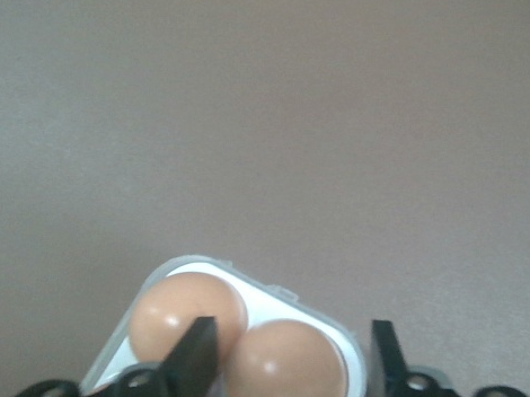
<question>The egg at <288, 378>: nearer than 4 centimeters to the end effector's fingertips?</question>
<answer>Yes</answer>
